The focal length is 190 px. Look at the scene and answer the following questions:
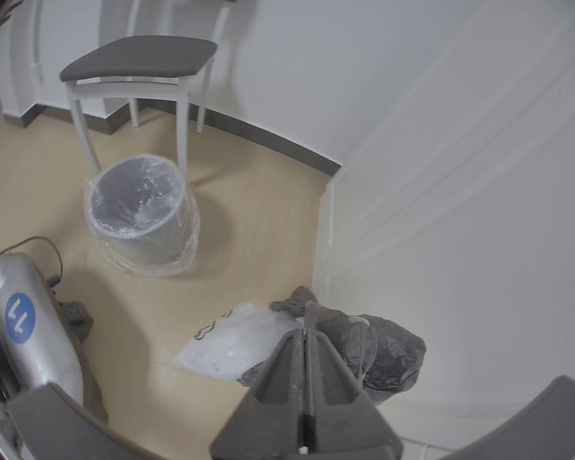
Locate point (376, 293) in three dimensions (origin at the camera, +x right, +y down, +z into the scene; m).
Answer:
(0.175, 0.124, 0.329)

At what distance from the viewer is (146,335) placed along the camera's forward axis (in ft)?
1.315

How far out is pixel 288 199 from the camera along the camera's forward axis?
83.5cm

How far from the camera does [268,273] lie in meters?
0.635

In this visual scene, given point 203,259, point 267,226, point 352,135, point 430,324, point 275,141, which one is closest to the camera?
point 430,324

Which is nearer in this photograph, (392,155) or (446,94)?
(446,94)

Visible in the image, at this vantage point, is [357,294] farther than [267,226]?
No

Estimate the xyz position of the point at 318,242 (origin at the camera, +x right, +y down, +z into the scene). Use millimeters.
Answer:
(127, 49, 746)

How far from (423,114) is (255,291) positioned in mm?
690

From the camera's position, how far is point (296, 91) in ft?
2.285

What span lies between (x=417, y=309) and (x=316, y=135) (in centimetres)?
86.7

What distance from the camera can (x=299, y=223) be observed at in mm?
791

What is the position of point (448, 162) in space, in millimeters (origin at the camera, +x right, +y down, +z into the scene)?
(282, -122, 248)

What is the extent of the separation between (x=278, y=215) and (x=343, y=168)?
0.332 meters

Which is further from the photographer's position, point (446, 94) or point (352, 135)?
point (352, 135)

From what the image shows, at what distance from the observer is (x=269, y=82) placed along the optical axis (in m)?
0.676

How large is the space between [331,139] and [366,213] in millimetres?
575

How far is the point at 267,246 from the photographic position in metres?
0.684

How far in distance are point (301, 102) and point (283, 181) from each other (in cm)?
37.2

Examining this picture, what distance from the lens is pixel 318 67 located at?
593 millimetres

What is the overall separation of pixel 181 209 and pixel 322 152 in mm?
789

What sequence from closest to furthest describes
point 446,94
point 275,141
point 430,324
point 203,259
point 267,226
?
point 430,324 < point 446,94 < point 203,259 < point 267,226 < point 275,141

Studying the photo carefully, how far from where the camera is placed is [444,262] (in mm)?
215
